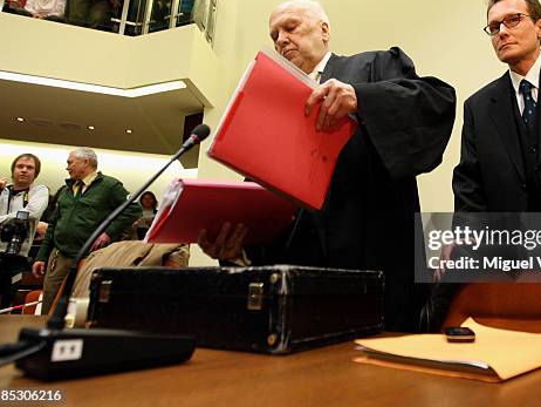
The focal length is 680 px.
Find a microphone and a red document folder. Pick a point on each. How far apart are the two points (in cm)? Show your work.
Microphone: at (101, 343), depth: about 94.7 cm
Red document folder: at (279, 133), depth: about 143.8 cm
Difference in the image plane: about 37.4 cm
Depth difference = 143.8 - 94.7 = 49.1 cm
Distance = sqrt(difference in the image plane^2 + depth difference^2) = sqrt(37.4^2 + 49.1^2) = 61.7 cm
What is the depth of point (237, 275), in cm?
119.1
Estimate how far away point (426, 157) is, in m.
1.75
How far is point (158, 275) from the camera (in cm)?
127.9
